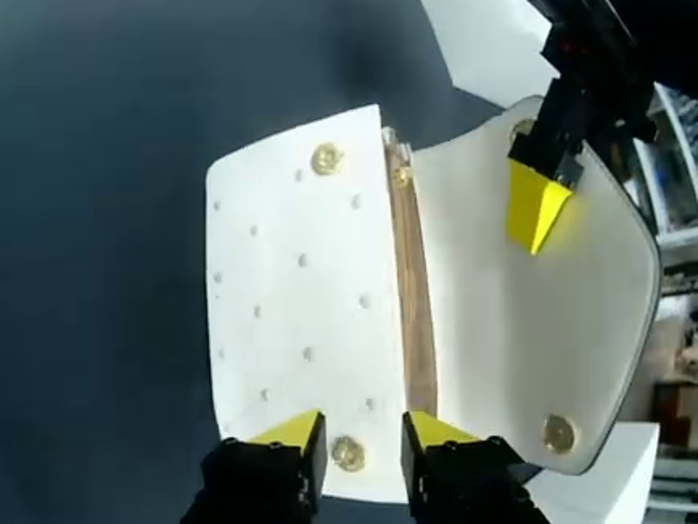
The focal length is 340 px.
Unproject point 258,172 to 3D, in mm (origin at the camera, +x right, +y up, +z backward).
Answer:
(-55, 55, -199)

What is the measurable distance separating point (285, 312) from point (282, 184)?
72mm

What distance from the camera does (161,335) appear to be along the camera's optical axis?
205mm

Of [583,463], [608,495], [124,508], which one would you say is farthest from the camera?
[608,495]

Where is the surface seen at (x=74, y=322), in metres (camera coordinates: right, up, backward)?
(-0.188, -0.037, -0.174)

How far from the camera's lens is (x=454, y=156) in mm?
187

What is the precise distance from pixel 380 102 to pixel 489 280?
25.9cm

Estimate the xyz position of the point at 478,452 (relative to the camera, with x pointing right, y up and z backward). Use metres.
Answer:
(0.034, -0.050, -0.075)

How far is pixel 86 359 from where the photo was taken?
0.570 feet

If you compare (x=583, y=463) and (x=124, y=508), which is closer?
(x=583, y=463)

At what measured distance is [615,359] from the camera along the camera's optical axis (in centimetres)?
10.4

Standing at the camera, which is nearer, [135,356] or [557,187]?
[557,187]

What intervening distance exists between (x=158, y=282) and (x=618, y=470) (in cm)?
58.2

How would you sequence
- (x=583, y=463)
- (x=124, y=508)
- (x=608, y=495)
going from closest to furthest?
(x=583, y=463)
(x=124, y=508)
(x=608, y=495)

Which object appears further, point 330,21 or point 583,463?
point 330,21

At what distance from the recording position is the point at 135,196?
0.212 metres

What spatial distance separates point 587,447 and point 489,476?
0.088 metres

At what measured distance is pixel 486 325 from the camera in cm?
16.3

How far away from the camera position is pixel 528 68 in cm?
37.4

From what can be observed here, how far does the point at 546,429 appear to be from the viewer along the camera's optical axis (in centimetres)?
12.6

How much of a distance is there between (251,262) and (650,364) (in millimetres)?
3946

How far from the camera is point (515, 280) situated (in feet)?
0.499
